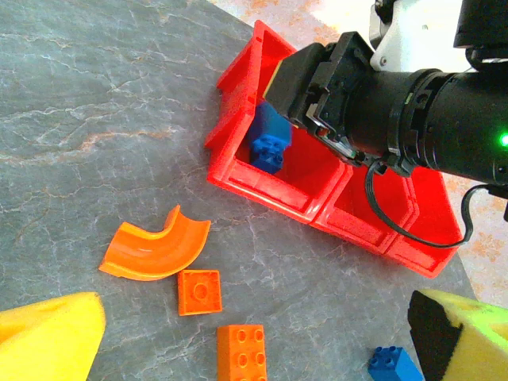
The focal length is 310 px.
[request] Compute the x-y correction (end-effector frame, no approach) needed to point the gripper at the orange brick at [240, 343]. (Unit: inches)
[reply] 0.4 in to the left and 5.1 in down
[request] What's the sideways correction so the jaws line up with the red tray at [316, 190]? (Unit: inches)
[reply] 2.4 in to the right
[request] Does the end effector need a leftward or rightward shift to align with the blue brick at [390, 364]?
[reply] right
